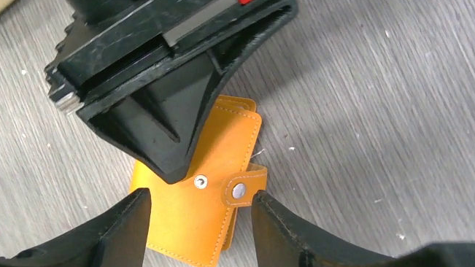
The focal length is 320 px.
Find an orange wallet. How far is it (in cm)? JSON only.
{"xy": [194, 205], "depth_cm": 19.9}
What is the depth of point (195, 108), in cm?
15.9
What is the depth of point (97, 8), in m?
0.11
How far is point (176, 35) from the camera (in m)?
0.11
